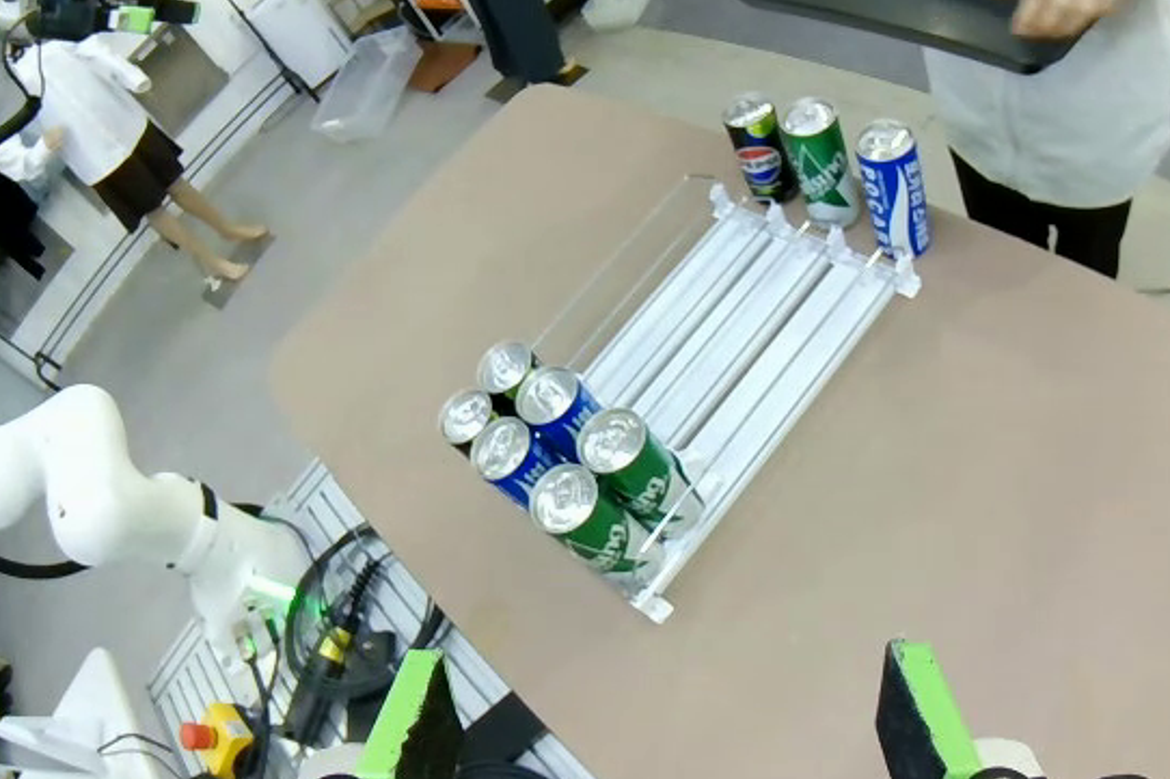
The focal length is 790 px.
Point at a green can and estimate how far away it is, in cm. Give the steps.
Position in the image: (570, 510)
Opposite edges: (570, 548), (616, 503)
Size in pixels = √((616 − 570)² + (548 − 503)²) = 64 px
Actual size ≈ 4.6 cm
Distance = focal length × actual size / size in pixels = 790 × 4.6 / 64 = 56.8 cm
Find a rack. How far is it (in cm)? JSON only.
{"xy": [724, 337], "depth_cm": 72.9}
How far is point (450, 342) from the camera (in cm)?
87.0
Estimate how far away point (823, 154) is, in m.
0.666
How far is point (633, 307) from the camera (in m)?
0.795
